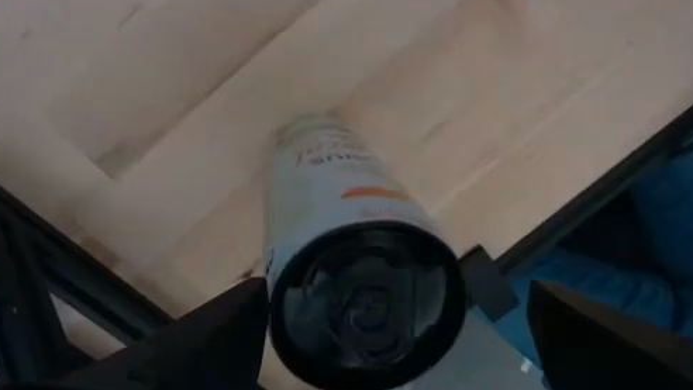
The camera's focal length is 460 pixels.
Operator: how much distance between gripper fingers and the pale can at (341, 233)
Robot: 0.024 m
